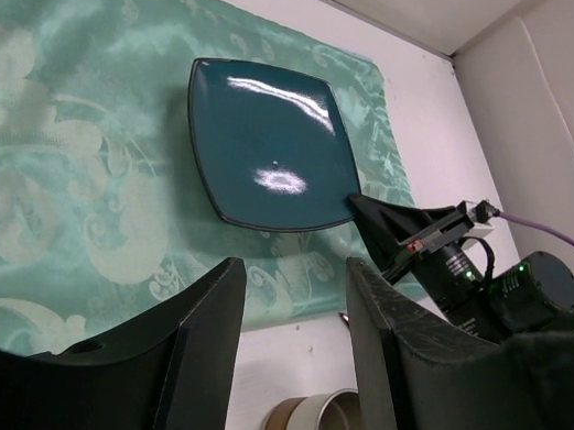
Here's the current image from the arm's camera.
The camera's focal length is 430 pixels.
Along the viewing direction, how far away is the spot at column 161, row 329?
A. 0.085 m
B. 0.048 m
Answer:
A
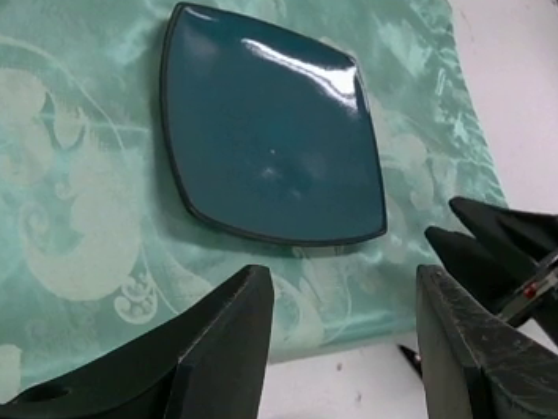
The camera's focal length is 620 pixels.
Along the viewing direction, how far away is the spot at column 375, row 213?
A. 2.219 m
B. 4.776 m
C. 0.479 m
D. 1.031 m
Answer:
C
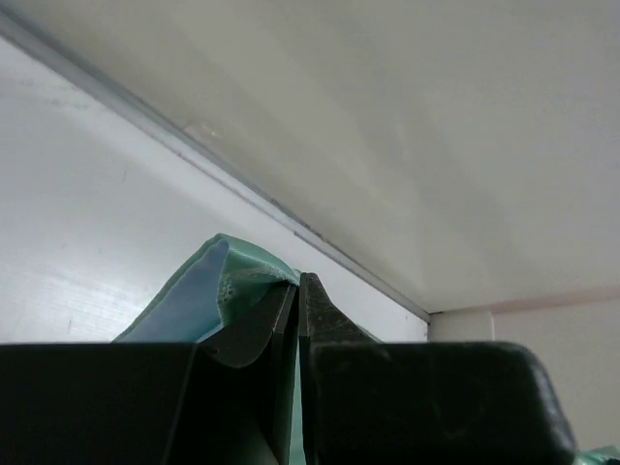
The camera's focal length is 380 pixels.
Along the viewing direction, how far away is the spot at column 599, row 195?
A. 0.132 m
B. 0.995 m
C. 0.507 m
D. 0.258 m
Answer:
C
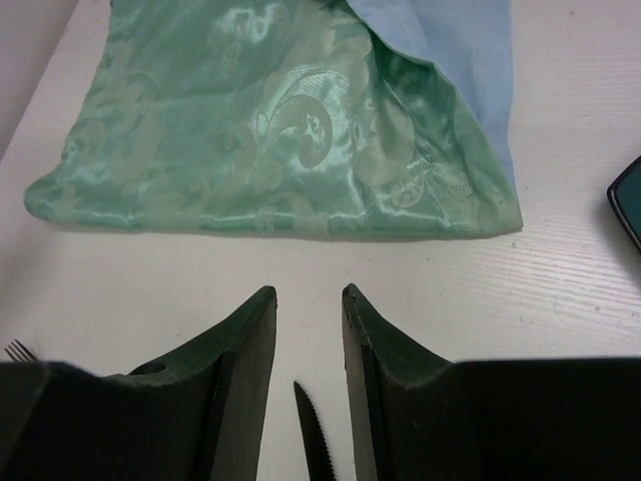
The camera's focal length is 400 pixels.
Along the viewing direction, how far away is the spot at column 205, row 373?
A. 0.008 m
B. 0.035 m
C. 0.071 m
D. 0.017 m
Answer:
C
